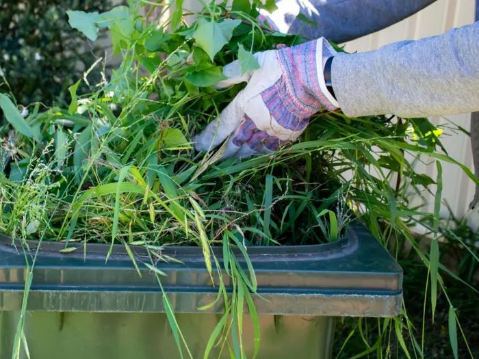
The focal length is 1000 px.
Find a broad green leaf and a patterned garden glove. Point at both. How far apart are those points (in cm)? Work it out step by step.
Broad green leaf: pixel (214, 34), depth ≈ 122.7 cm
Patterned garden glove: pixel (271, 100), depth ≈ 130.3 cm
Gap across the image ≈ 10.8 cm
Depth gap = 130.3 − 122.7 = 7.6 cm
Straight-line distance = √(gap across the image² + depth gap²) = √(10.8² + 7.6²) = 13.2 cm
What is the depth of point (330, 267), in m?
1.179
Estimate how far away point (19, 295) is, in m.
1.161
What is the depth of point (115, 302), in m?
1.160
